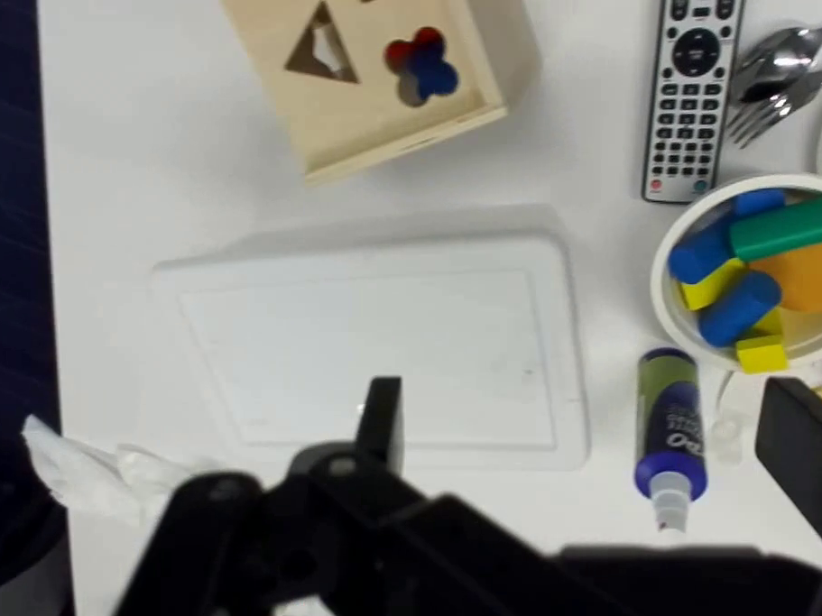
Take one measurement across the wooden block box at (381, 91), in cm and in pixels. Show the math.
Real span ≈ 15.6 cm
Endpoints: (266, 91), (524, 91)
Span in pixels = 524 - 266 = 258 px
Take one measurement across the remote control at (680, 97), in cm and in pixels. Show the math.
Real span ≈ 4.8 cm
Endpoints: (653, 94), (725, 104)
Span in pixels = sqrt((725 - 653)^2 + (104 - 94)^2) = 73 px
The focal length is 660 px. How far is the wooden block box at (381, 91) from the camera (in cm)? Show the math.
Depth = focal length * real span / span in pixels = 660 * 15.6 / 258 = 39.9 cm
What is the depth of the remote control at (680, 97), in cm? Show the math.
Depth = focal length * real span / span in pixels = 660 * 4.8 / 73 = 43.4 cm
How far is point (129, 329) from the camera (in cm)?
72.9
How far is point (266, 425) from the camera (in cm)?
58.0
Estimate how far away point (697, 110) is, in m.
0.456
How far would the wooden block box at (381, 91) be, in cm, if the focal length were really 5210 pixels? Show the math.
Depth = focal length * real span / span in pixels = 5210 * 15.6 / 258 = 315.0 cm
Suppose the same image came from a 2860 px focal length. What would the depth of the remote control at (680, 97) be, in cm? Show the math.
Depth = focal length * real span / span in pixels = 2860 * 4.8 / 73 = 188.1 cm
